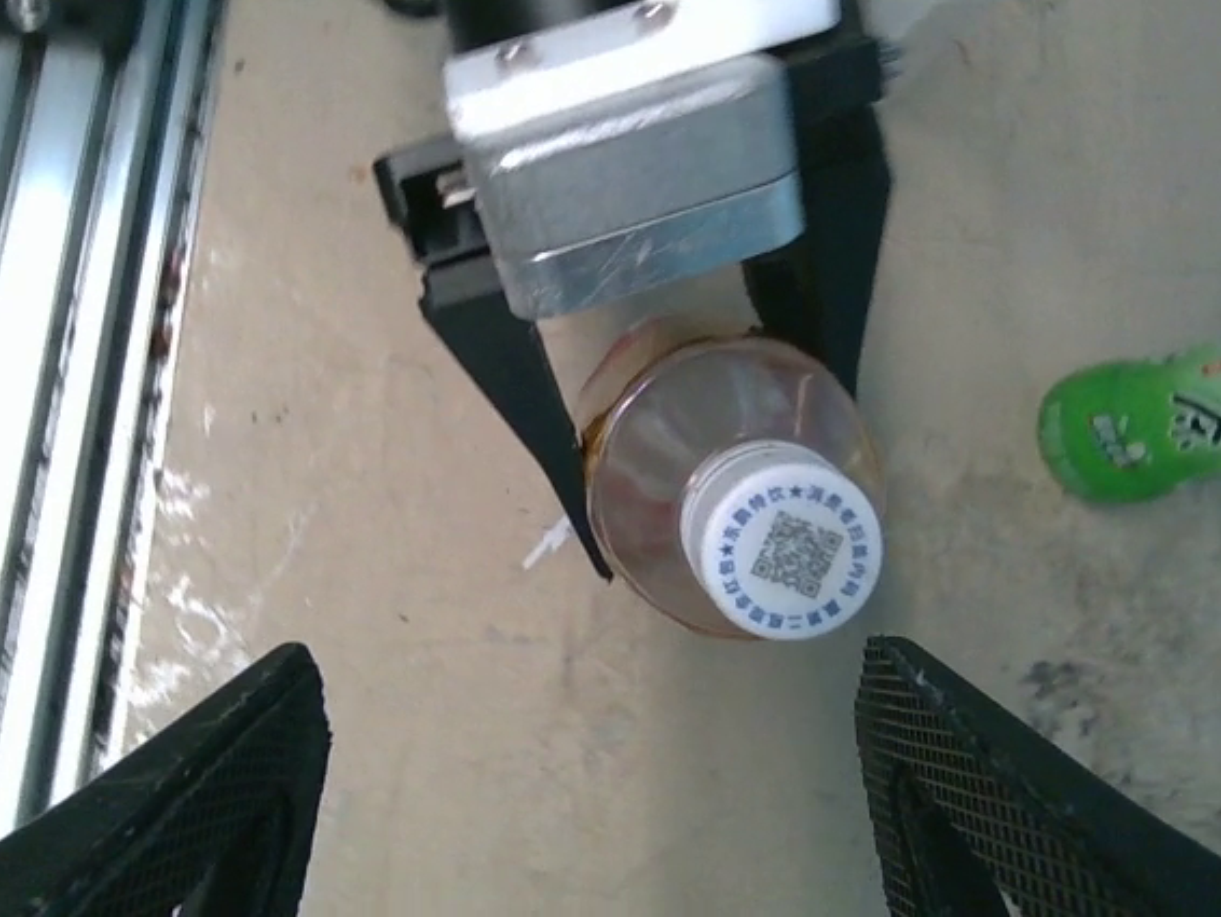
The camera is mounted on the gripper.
- To guide a person at the camera from the green bottle near x=1127, y=430 to the white cap near x=782, y=538, do I say go right or left?
= left
- For a person facing the camera, which one is on their left, the green bottle near x=1127, y=430 or the white cap near x=782, y=538?
= the green bottle
